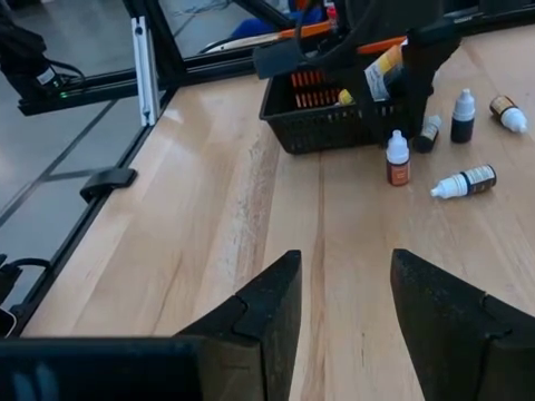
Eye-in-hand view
[request] For someone standing in front of the camera and facing it, is the white cap at (396, 152) to their right or left?
[reply] Left.
[request] Suppose the photo fades out column by column, beginning on the right. Is the white cap at (396, 152) gone before the middle of the picture?
[reply] Yes.
